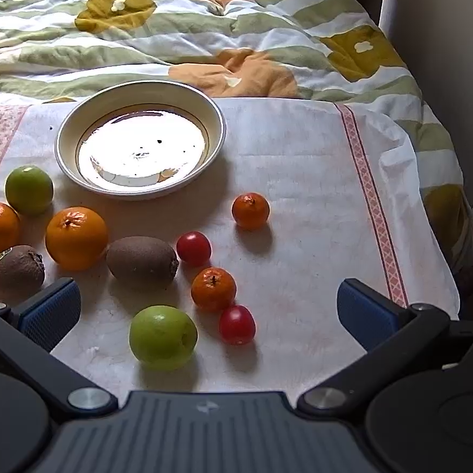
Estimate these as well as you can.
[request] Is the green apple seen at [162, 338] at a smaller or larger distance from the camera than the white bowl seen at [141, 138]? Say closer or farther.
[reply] closer
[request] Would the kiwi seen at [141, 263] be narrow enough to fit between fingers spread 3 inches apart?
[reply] yes
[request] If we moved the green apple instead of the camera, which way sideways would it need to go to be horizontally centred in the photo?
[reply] right
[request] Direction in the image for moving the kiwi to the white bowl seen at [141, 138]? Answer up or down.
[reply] up
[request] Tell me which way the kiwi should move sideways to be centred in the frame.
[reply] right
